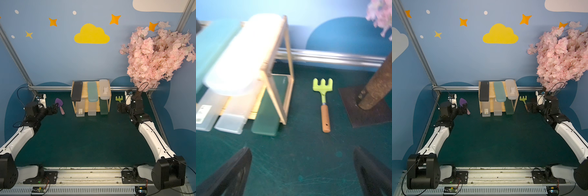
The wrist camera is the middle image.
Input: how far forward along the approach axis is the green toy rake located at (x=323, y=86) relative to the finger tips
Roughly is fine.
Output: Estimated 33 cm.
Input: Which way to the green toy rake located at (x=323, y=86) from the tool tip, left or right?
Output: Easy: right.
